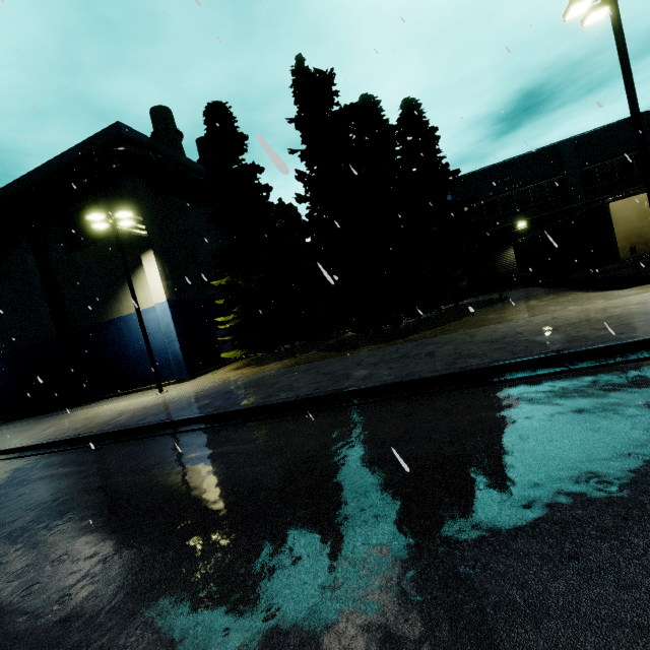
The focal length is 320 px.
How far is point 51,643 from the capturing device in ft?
9.79

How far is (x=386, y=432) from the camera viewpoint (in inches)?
222

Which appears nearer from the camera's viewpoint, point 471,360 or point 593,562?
point 593,562

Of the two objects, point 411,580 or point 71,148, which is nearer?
point 411,580

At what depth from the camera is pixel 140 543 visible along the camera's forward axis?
13.8ft

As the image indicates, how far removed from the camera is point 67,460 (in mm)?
9289

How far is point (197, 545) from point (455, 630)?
296 cm

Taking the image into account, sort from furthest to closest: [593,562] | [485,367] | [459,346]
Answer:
[459,346] > [485,367] > [593,562]

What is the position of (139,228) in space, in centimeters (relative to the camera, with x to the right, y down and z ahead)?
(-1147, -600, 2011)

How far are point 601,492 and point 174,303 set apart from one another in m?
21.7

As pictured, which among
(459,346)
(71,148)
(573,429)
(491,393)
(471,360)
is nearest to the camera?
(573,429)

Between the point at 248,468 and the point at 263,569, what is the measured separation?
2.51 m

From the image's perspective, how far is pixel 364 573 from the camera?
2861 millimetres

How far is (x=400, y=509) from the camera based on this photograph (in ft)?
11.7

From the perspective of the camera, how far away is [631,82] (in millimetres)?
10672

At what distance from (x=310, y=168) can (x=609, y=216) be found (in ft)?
44.6

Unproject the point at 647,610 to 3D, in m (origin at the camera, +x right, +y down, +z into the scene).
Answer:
(2.02, 1.79, 2.04)

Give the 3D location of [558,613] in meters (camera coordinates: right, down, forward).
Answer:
(1.54, 1.91, 2.15)

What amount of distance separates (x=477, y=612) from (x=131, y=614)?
3093 millimetres

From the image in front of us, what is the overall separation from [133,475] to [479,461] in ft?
21.7

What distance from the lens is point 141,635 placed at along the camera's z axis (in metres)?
2.82

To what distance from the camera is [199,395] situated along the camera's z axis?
12.9m

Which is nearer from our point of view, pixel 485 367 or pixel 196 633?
pixel 196 633
